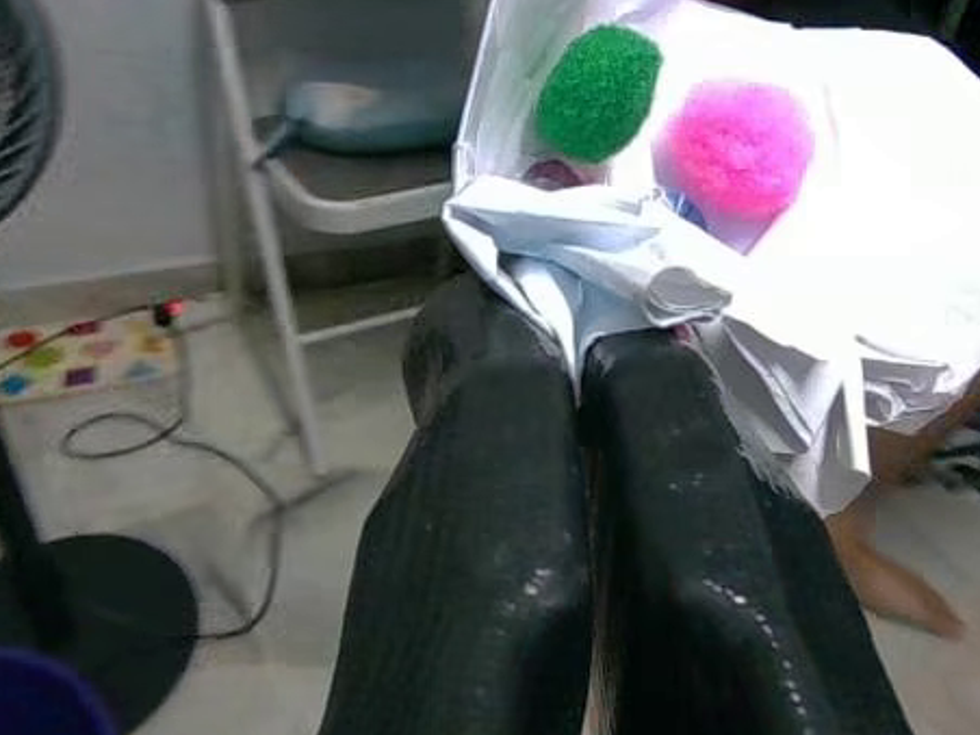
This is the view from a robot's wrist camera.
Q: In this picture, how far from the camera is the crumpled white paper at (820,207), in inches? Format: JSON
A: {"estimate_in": 4.6}
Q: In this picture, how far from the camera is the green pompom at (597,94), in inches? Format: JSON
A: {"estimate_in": 4.2}
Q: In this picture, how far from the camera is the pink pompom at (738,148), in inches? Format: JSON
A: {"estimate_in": 4.3}
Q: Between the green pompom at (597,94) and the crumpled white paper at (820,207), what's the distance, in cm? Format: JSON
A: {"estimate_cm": 3.5}
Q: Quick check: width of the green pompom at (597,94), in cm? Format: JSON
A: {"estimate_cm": 1.3}
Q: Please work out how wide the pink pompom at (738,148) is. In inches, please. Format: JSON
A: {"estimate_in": 0.7}
